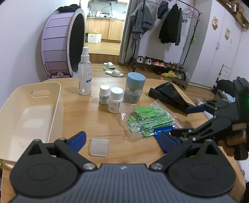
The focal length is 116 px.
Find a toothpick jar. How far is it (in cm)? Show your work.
Location: (134, 88)
Endpoints: (130, 103), (137, 72)
Size in pixels = sqrt((137 - 130)^2 + (103 - 72)^2) = 32 px
Physical size: about 8.9 cm
Depth = focal length * physical size / size in pixels = 116 * 8.9 / 32 = 32.3 cm
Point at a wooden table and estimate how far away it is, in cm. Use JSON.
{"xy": [93, 115], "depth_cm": 27.5}
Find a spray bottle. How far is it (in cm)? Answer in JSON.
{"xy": [85, 73], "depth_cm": 29.0}
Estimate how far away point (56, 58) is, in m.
0.869
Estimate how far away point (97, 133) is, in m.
0.237
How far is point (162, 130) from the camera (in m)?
0.257
